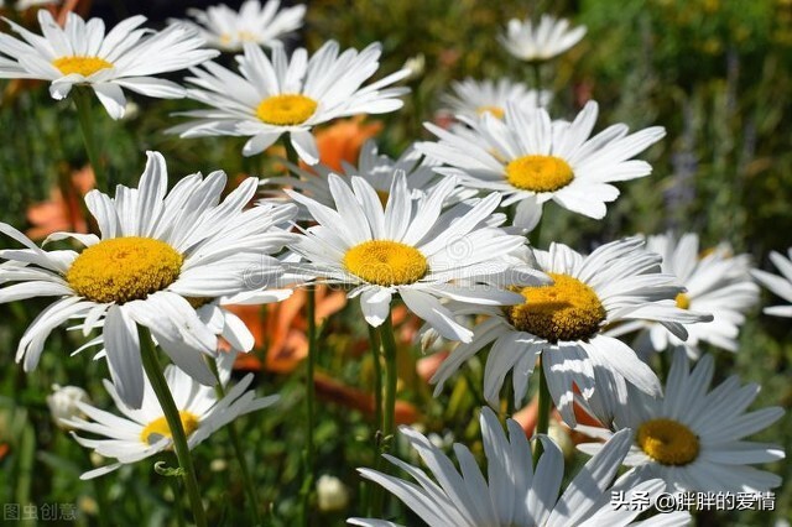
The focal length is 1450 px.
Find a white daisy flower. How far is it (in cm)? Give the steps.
Pixel: (574, 324)
Opposite edges: (436, 389), (673, 277)
Apparent span = √((673 - 436)² + (389 - 277)²) = 262 px
True span ≈ 6.5 cm
Distance from the camera = focal length · true span / apparent span = 1450 · 6.5 / 262 = 36.0 cm
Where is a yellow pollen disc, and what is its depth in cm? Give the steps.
Pixel: (124, 269)
Opposite edges: (66, 278), (183, 260)
Apparent span = √((183 - 66)² + (278 - 260)²) = 118 px
True span ≈ 2.7 cm
Distance from the camera = focal length · true span / apparent span = 1450 · 2.7 / 118 = 33.2 cm
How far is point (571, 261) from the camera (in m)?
0.39
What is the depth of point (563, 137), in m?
0.43
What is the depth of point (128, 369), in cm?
31.0
